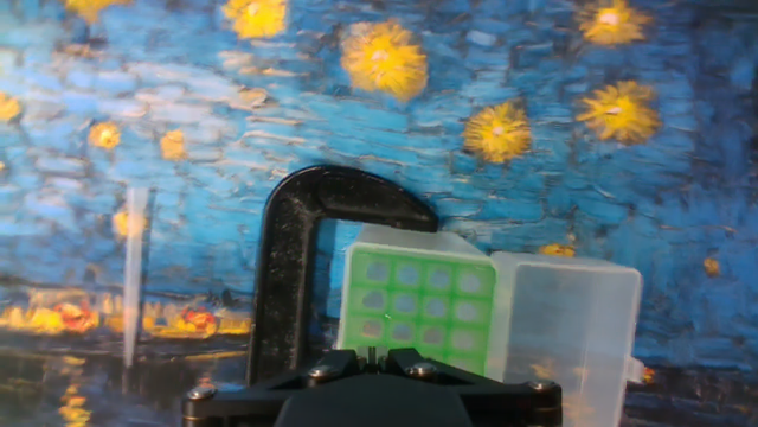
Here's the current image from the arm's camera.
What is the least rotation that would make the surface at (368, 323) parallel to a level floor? 1°
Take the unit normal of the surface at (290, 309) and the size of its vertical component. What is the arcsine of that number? 88°
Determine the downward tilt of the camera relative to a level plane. 84°
